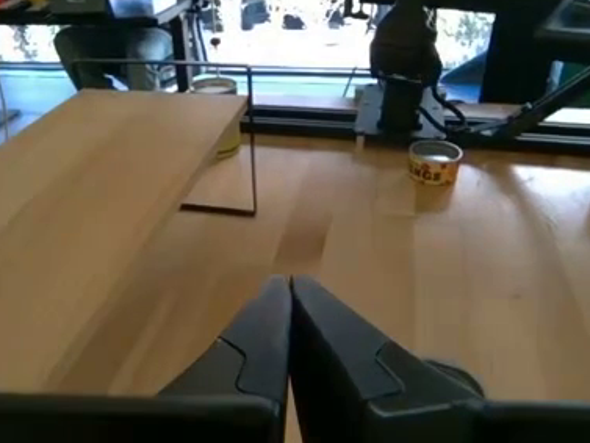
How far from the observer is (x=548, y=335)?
1.501ft

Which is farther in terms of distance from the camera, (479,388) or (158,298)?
(158,298)

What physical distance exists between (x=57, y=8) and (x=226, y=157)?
1.589 metres

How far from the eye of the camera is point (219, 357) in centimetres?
6.9

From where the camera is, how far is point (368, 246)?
55.9 centimetres

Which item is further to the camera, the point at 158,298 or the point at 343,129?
the point at 343,129

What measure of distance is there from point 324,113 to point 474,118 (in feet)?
0.736

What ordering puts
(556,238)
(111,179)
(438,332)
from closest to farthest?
(111,179) < (438,332) < (556,238)

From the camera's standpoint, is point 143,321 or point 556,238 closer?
point 143,321

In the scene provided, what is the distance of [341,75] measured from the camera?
3308 millimetres

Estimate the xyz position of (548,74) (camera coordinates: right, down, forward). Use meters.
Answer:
(0.496, -0.291, 1.050)

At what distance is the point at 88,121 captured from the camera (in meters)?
0.474

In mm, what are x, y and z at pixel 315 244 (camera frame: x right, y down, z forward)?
(20, 25, 561)

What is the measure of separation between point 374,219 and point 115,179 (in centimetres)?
31.8

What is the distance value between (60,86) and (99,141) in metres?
3.153

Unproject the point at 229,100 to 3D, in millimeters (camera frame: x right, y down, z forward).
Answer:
(-69, -124, 516)

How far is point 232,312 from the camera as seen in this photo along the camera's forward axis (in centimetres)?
47.5

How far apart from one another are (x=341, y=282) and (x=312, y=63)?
3.081 metres

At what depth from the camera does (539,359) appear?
1.432 ft

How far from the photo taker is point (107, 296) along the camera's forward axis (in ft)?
0.901

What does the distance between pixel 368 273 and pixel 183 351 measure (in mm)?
200

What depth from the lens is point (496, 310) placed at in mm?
481

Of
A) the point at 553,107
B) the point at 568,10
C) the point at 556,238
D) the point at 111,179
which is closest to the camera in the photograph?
the point at 111,179
